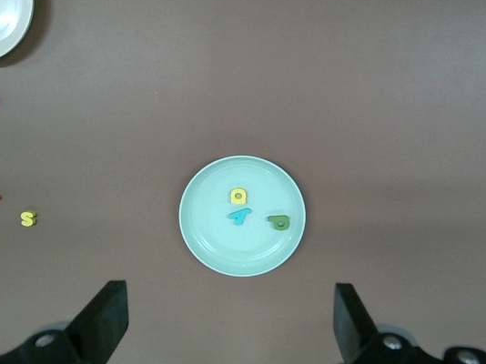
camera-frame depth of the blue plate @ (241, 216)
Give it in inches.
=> 22.5
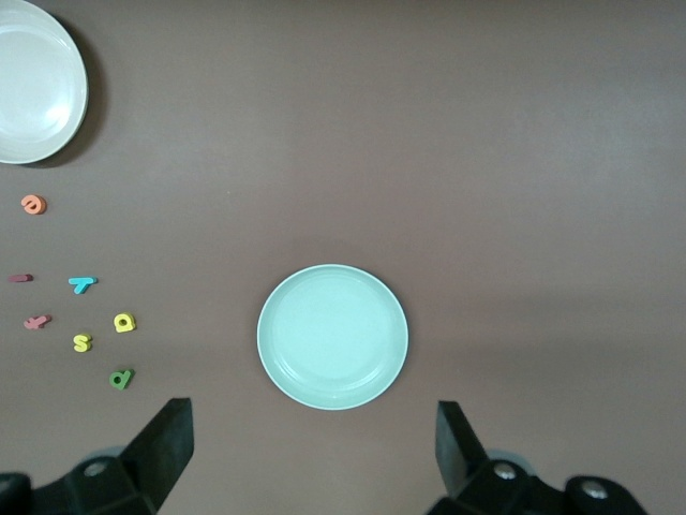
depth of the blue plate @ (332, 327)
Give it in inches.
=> 22.1
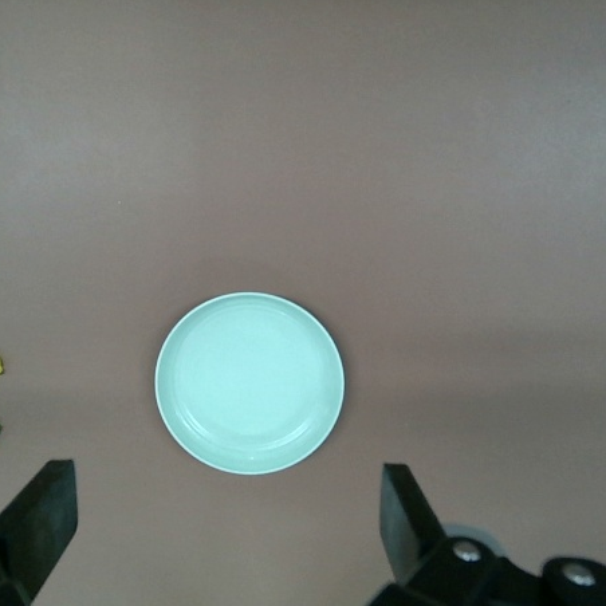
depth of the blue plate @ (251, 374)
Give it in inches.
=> 22.1
